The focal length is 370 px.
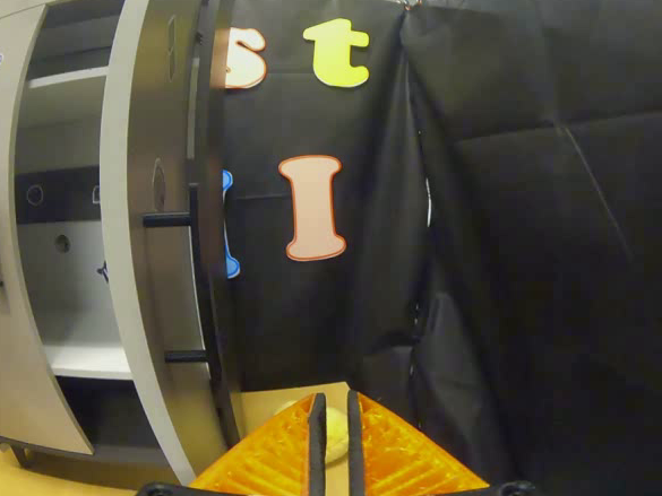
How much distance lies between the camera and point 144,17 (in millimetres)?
134

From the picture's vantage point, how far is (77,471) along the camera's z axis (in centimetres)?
45.8

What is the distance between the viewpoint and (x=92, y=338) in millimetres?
503

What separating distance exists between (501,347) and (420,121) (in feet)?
1.96

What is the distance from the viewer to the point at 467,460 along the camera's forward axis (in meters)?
0.66

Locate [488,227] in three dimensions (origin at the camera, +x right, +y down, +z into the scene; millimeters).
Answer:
(283, -41, 613)

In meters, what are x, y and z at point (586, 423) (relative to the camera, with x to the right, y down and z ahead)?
(0.383, 0.302, 0.387)

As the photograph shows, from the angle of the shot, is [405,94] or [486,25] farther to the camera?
[405,94]

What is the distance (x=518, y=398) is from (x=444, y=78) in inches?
28.80

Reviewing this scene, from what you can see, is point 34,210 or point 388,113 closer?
point 34,210

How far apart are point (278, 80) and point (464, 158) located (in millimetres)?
493

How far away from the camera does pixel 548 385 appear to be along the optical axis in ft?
1.58

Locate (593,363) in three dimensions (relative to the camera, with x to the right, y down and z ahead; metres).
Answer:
(0.366, 0.185, 0.390)

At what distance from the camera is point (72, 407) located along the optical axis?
1.467 feet

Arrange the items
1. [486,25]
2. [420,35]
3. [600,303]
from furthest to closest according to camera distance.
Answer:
[420,35] → [486,25] → [600,303]

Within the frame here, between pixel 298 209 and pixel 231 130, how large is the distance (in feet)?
0.88

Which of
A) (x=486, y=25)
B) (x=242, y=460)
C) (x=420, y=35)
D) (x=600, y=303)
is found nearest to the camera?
(x=242, y=460)

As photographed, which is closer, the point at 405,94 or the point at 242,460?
the point at 242,460

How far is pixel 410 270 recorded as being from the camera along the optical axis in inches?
35.83

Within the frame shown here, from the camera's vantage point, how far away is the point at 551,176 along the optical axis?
17.08 inches

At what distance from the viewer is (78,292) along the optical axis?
575mm

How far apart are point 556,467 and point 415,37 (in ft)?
3.62

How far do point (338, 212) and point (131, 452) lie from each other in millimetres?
743
